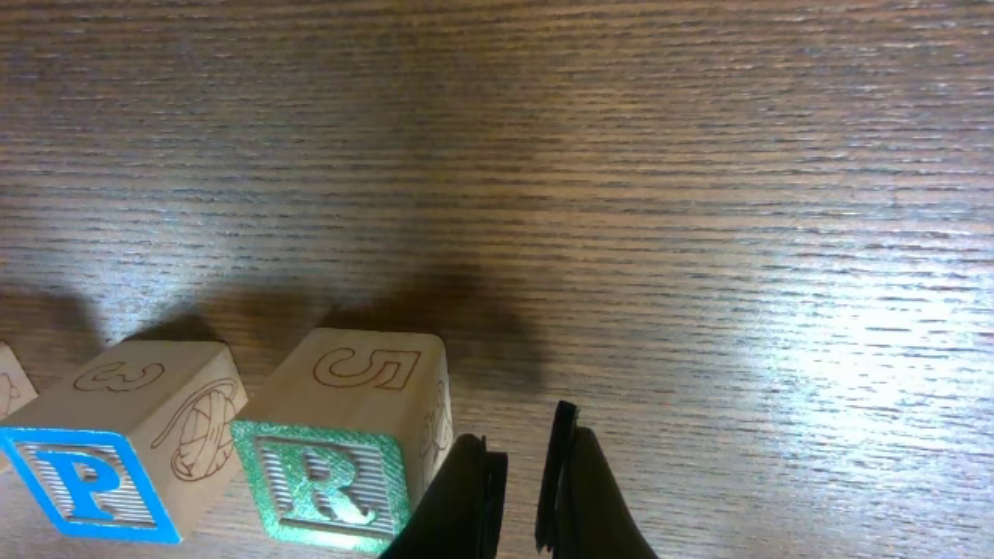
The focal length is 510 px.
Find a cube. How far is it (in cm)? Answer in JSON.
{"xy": [118, 444], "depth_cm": 9.1}
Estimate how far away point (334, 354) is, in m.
0.101
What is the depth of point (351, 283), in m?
0.104
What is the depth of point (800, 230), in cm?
8.6
